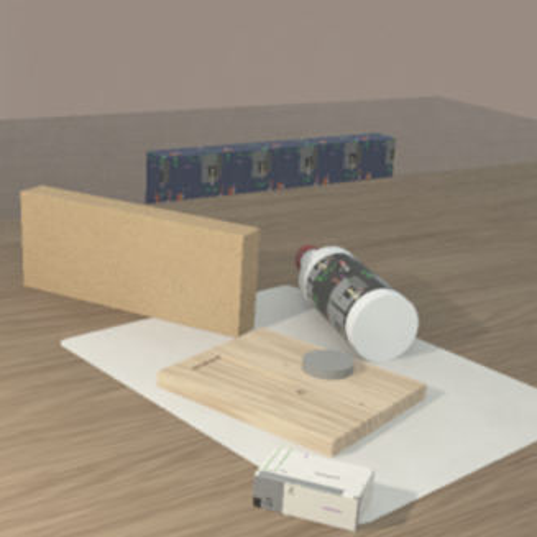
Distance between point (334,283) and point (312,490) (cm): 32.5 centimetres
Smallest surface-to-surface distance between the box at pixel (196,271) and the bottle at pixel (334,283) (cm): 5.8 centimetres
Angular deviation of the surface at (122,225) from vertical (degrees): 0 deg
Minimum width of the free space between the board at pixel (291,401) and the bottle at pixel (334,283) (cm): 1.7 centimetres
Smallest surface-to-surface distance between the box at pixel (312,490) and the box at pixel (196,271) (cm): 25.1 centimetres
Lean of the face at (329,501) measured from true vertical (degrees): 1 deg
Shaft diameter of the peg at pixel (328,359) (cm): 4.3 centimetres
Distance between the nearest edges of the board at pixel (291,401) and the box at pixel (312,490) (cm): 4.5 centimetres
